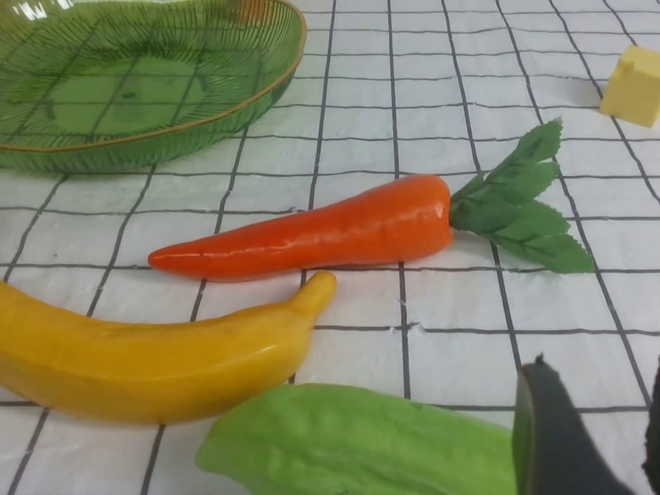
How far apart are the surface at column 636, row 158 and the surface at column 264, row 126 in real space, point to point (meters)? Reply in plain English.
The surface at column 636, row 158 and the surface at column 264, row 126 are 0.225 m apart.
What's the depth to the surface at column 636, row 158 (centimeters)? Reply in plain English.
From where the picture was taken, the surface at column 636, row 158 is about 35.2 cm away.
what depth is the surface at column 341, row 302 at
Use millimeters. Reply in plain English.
The camera is separated from the surface at column 341, row 302 by 288 mm.
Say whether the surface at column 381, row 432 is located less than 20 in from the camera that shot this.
Yes.
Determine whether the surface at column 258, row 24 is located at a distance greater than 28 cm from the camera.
Yes.
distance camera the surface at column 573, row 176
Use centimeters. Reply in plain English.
From the lens, the surface at column 573, row 176 is about 34.5 cm away.
